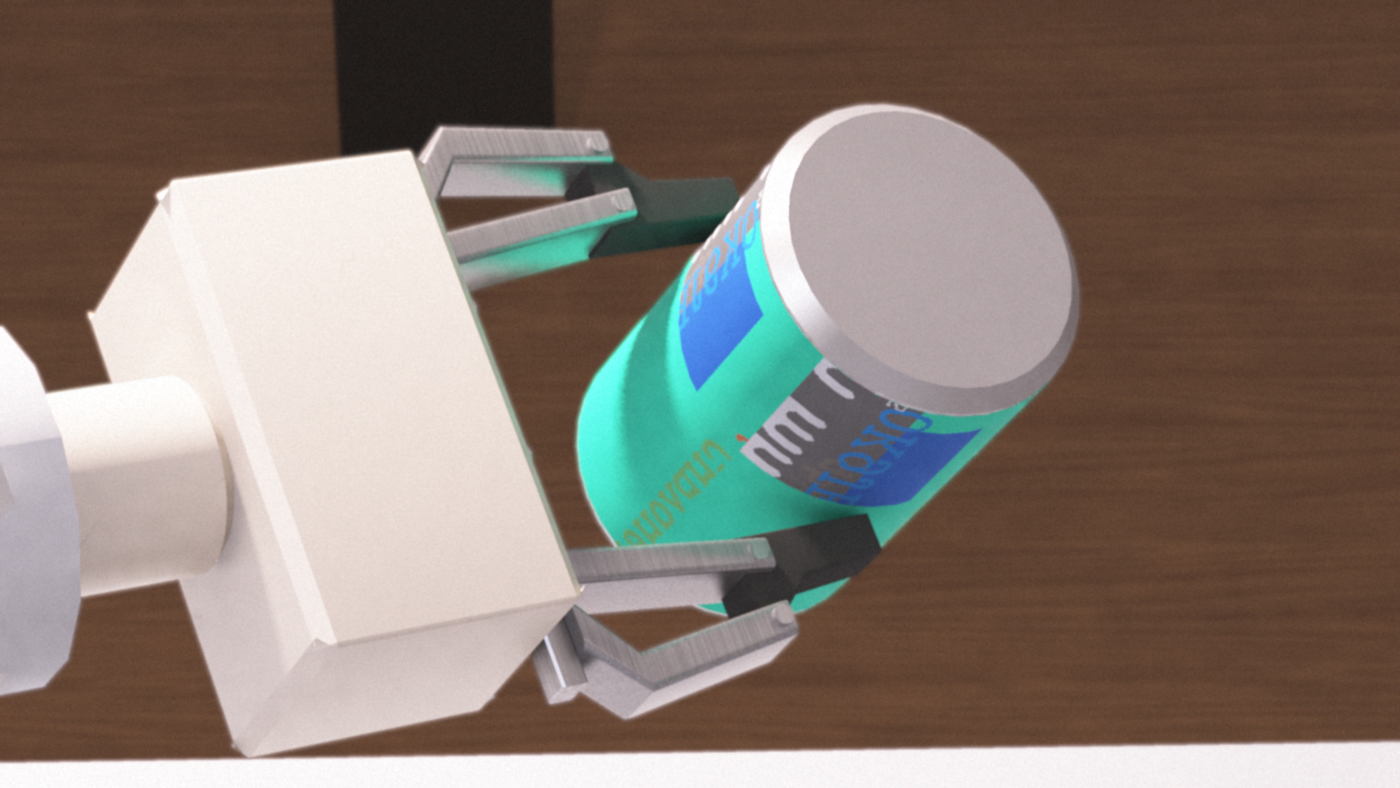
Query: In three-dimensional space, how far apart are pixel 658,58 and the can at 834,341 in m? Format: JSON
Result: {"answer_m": 2.00}
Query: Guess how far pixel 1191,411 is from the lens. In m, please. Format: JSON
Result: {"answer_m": 2.44}
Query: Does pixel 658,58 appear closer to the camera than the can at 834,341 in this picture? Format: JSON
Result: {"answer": false}
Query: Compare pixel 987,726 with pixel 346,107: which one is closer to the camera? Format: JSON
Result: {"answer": "pixel 987,726"}
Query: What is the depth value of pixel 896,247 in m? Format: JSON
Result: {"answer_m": 0.83}
